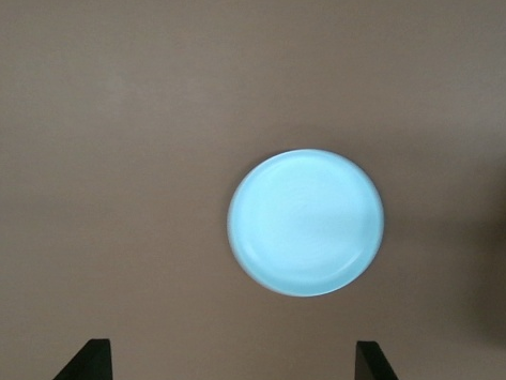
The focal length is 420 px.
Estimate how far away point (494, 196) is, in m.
0.505
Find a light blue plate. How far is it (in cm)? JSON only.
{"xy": [306, 216], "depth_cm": 51.9}
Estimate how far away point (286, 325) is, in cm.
55.8
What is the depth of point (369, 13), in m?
0.471
